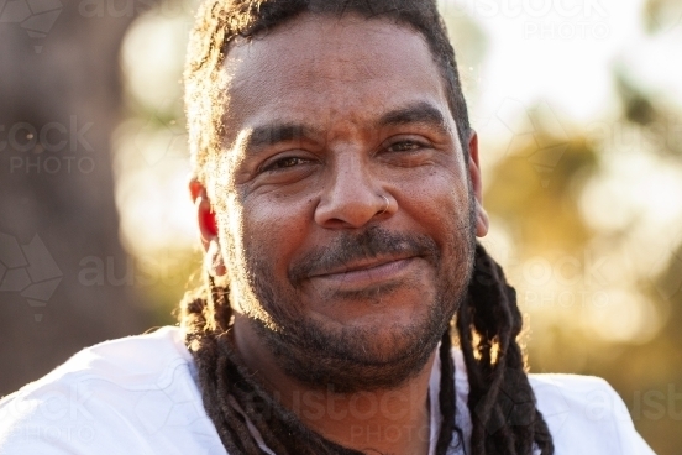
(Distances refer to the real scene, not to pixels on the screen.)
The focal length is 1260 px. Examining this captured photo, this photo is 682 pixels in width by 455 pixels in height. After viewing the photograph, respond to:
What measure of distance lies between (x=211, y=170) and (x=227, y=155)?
0.10 m

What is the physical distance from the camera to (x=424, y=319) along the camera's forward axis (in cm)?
239

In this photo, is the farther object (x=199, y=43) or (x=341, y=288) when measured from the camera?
(x=199, y=43)

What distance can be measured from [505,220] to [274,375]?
11071 millimetres

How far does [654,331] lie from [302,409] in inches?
465

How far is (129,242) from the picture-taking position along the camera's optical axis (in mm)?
5503

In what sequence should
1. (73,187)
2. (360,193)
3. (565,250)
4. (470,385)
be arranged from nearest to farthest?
(360,193)
(470,385)
(73,187)
(565,250)

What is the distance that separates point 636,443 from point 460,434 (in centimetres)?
40

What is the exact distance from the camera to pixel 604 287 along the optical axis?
13.2 m

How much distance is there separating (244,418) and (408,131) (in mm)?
629

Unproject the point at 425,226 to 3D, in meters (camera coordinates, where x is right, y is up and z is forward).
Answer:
(0.16, 0.00, 2.40)

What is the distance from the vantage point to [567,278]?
40.5ft

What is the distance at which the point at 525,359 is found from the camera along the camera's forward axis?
2.82m

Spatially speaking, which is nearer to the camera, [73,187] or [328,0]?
[328,0]

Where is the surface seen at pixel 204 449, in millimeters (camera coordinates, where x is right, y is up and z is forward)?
(-249, -407, 2352)

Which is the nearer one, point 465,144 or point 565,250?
point 465,144

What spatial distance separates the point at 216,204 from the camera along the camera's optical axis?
2561 millimetres

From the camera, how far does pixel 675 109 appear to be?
479 inches

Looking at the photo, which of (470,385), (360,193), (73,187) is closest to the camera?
(360,193)

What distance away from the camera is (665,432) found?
1387cm

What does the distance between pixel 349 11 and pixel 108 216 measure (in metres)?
2.99

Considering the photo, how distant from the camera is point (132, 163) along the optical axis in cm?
1281

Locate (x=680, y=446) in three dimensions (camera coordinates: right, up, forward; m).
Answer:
(3.84, -2.49, 14.08)
